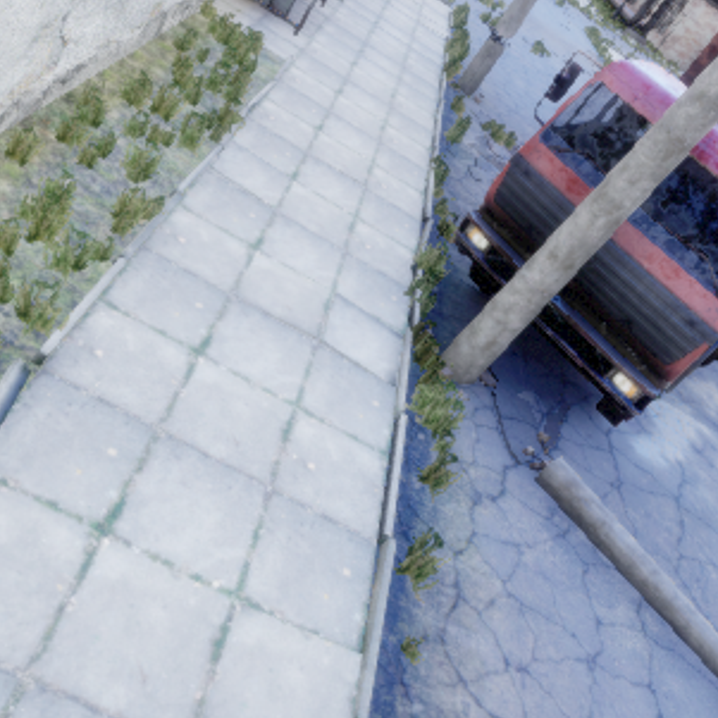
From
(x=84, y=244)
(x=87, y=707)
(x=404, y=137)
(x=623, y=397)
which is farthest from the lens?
(x=404, y=137)

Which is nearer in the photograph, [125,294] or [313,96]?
[125,294]

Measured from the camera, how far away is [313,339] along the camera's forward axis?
7.97m

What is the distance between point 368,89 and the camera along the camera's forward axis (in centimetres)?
1430

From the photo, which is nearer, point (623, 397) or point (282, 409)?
point (282, 409)

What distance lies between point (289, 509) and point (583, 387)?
5.48 m

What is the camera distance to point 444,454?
24.1 ft

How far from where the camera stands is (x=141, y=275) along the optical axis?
7.24 meters

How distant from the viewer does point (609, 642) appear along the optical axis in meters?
7.29

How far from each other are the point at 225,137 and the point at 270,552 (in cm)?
573

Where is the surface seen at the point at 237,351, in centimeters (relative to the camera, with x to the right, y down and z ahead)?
(-113, -12, 723)

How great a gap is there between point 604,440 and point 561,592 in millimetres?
2873

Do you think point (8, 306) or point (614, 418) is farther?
point (614, 418)

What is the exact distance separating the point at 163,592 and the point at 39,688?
36.5 inches

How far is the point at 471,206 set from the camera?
12.9 m

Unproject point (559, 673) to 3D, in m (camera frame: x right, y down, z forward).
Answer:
(1.65, 2.50, 6.72)

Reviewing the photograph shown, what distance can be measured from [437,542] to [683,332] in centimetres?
346

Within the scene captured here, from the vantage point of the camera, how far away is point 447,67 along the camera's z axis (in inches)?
696

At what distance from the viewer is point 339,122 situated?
1236 cm

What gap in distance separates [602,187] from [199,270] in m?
4.08

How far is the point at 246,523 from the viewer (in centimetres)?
603

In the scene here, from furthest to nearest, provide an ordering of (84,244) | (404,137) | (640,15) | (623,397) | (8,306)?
1. (640,15)
2. (404,137)
3. (623,397)
4. (84,244)
5. (8,306)

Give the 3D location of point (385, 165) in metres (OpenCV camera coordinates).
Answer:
(0.43, -3.21, 12.11)
